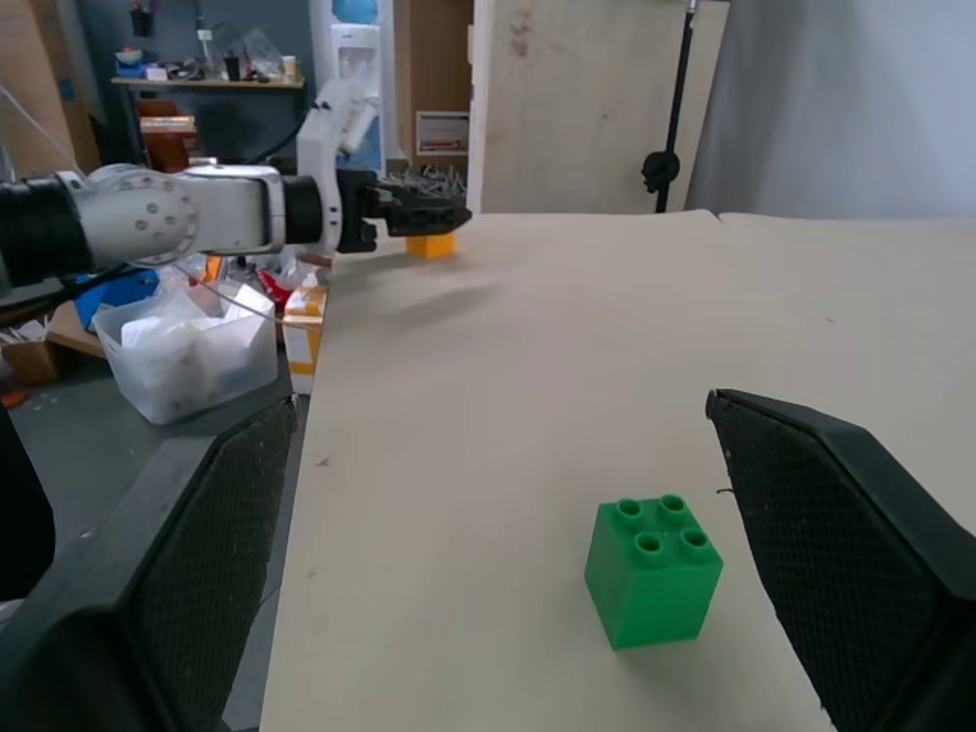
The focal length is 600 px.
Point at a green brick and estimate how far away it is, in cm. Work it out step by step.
Pixel: (653, 565)
Edge pixels: (644, 499), (664, 643)
Apparent size = sqrt((664 - 644)^2 + (643 - 499)^2) = 145 px
Real size: about 4.8 cm
Distance = focal length * real size / apparent size = 600 * 4.8 / 145 = 19.9 cm
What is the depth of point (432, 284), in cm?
48.8
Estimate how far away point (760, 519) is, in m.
0.087
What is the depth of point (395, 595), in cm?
22.0
